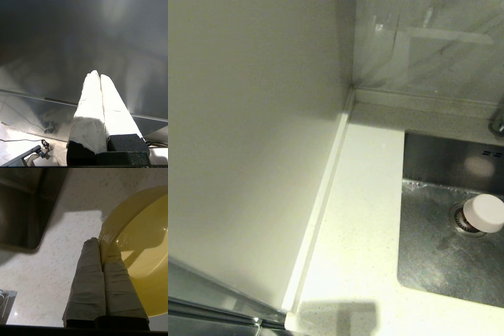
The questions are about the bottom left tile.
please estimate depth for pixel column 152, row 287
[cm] 18.3 cm
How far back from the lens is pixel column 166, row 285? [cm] 18.0 cm
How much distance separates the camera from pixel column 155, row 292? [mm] 179 mm
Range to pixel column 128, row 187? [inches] 8.7 in
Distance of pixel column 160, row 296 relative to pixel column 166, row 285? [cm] 1.5 cm
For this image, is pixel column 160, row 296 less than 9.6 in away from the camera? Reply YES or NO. YES
